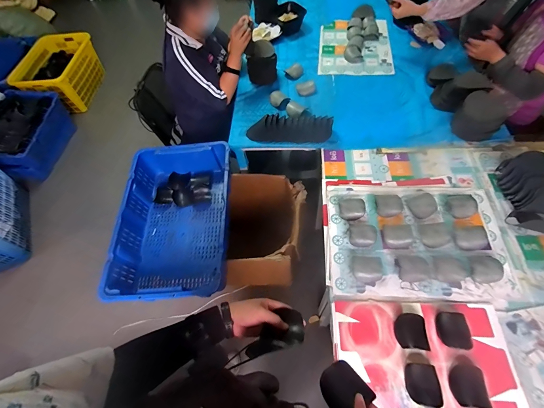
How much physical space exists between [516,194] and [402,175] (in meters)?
0.36

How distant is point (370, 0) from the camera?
6.197 feet

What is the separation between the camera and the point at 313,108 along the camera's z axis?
1.31 metres

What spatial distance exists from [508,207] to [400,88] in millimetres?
723

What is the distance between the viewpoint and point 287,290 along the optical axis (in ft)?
5.50

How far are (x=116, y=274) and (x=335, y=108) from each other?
3.924ft

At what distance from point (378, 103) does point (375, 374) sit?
1.14m

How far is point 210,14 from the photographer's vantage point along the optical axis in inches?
48.32

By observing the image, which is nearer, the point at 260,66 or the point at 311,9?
the point at 260,66

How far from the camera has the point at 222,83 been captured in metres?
1.33

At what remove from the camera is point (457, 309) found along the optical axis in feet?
2.63

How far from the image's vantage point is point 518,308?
0.80 metres

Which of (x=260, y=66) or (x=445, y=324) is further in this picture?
(x=260, y=66)

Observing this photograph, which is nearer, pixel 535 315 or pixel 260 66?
pixel 535 315

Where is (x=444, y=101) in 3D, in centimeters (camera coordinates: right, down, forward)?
(78.3, -46.8, 123.0)

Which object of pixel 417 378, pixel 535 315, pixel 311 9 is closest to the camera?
pixel 417 378

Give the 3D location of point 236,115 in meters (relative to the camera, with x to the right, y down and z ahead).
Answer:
(-0.171, -0.429, 1.316)

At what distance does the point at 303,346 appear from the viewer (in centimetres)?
147.8

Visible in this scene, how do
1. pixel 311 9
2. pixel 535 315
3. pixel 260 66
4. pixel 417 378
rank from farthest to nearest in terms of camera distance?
pixel 311 9
pixel 260 66
pixel 535 315
pixel 417 378

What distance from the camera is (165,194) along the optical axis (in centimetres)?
129.1

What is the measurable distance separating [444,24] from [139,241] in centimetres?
199.3

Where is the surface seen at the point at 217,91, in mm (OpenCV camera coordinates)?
(-258, -530, 1270)

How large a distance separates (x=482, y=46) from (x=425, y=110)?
1.538 ft
